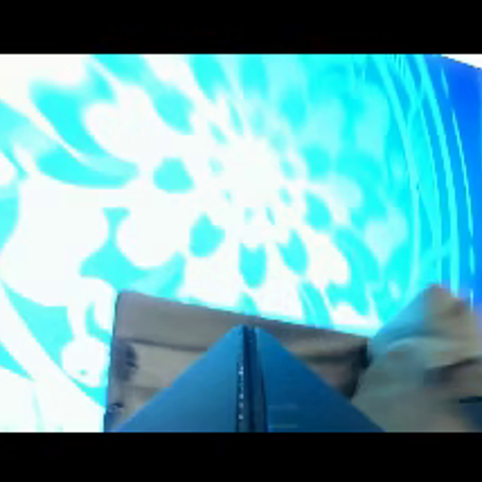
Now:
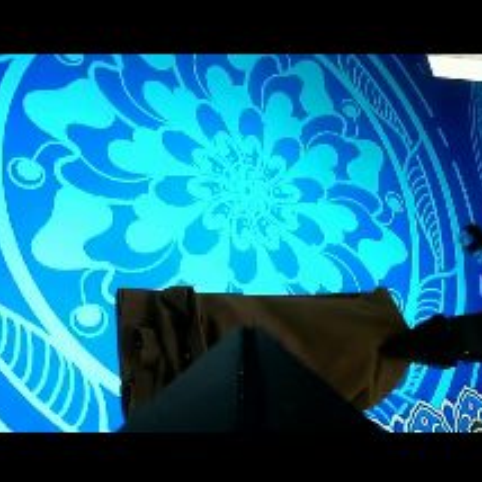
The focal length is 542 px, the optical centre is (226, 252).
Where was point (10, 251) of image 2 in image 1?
out of view
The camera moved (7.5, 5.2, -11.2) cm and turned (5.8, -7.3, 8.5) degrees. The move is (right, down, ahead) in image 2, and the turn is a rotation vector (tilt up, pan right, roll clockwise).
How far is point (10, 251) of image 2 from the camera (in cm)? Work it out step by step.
Match in image 1: out of view, so can't triangulate
Estimated depth: about 54.1 cm
